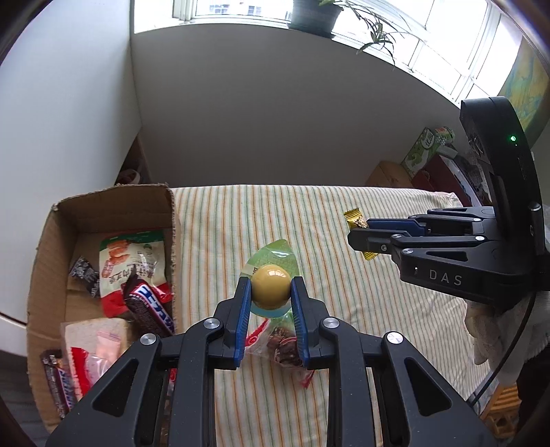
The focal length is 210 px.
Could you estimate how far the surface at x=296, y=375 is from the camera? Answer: Depth: 164 mm.
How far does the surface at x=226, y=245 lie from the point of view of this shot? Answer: The surface at x=226, y=245 sits about 226 mm away.
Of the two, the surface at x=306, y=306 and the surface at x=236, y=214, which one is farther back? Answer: Farther: the surface at x=236, y=214
